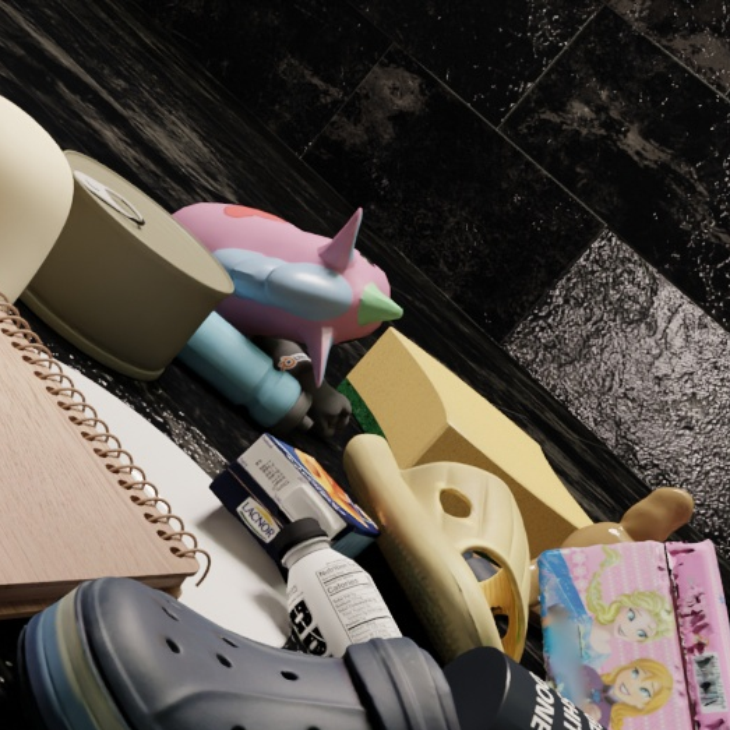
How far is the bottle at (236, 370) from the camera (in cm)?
86.6
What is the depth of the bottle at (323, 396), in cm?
97.9
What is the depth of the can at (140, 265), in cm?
77.3
